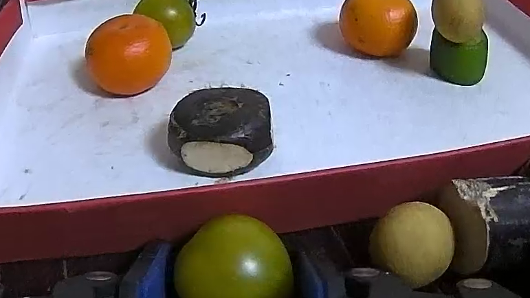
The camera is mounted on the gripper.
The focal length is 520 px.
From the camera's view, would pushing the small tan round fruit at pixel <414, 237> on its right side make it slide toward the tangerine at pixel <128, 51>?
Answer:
yes
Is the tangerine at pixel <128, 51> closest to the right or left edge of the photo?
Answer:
left
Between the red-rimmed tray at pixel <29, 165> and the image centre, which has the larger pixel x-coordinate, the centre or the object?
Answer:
the centre
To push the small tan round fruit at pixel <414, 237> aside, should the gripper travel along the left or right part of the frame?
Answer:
right
